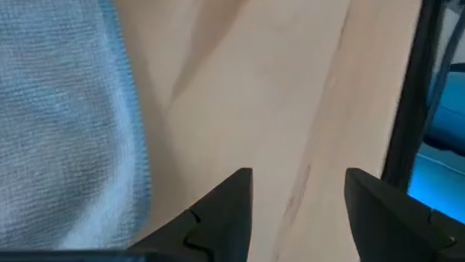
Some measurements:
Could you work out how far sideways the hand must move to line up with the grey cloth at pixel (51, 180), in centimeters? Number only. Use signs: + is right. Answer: -9.9
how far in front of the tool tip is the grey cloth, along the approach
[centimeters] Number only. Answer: 1.7
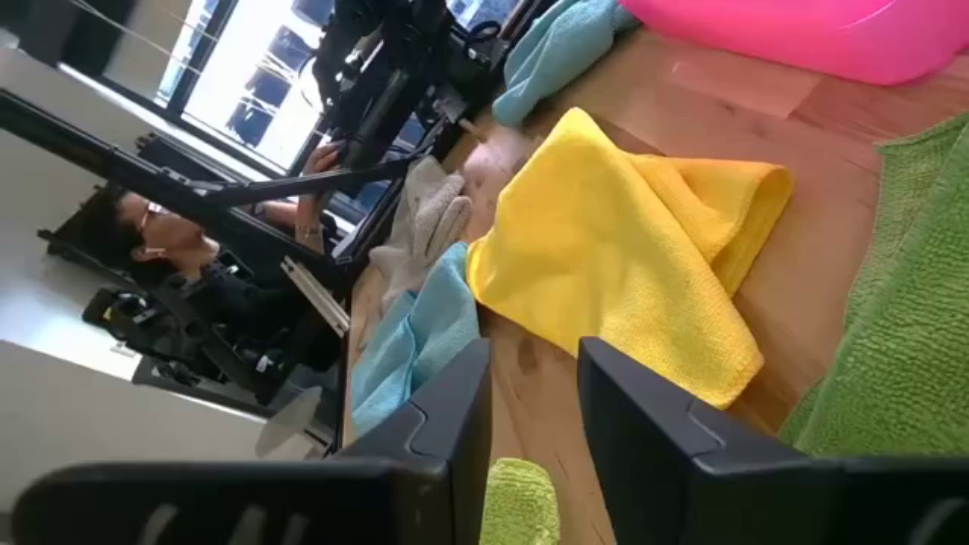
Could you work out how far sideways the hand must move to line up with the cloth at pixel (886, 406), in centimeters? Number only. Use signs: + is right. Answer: +10.7
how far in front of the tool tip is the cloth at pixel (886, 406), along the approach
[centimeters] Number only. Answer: 2.5
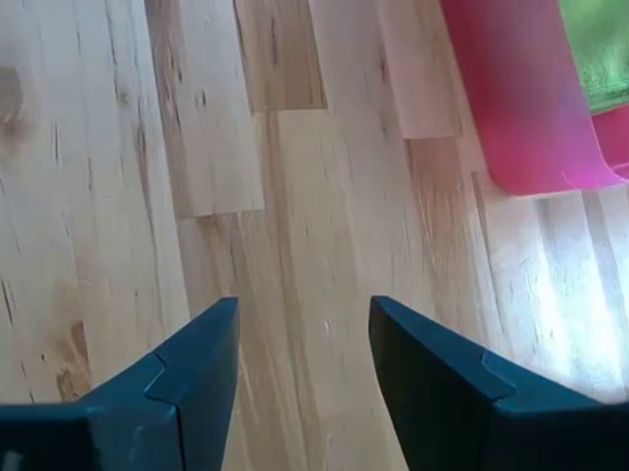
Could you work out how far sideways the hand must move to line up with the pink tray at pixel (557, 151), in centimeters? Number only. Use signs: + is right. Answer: +14.6
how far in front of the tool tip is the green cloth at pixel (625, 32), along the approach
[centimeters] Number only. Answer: 21.2
